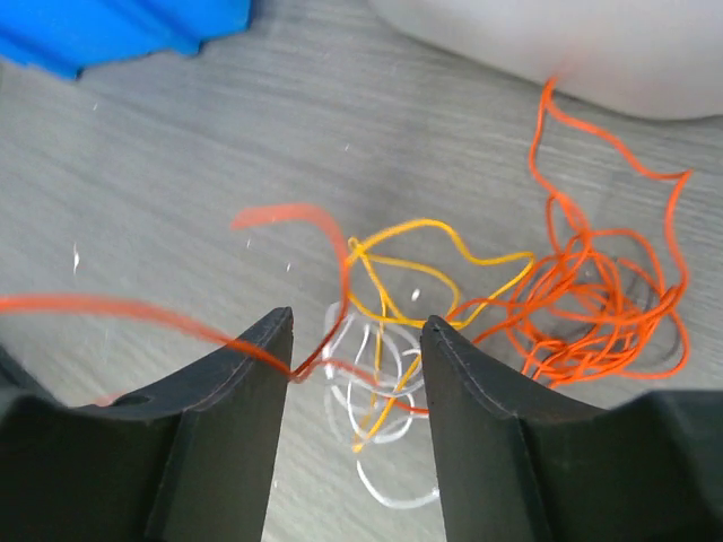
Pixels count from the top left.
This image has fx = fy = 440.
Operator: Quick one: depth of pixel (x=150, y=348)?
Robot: 30.2 cm
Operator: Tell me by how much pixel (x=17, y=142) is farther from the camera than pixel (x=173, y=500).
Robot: 33.6 cm
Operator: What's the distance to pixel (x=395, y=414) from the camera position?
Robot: 22.8 cm
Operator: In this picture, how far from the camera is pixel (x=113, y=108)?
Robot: 34.9 cm
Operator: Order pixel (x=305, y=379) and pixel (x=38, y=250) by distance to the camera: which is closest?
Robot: pixel (x=305, y=379)
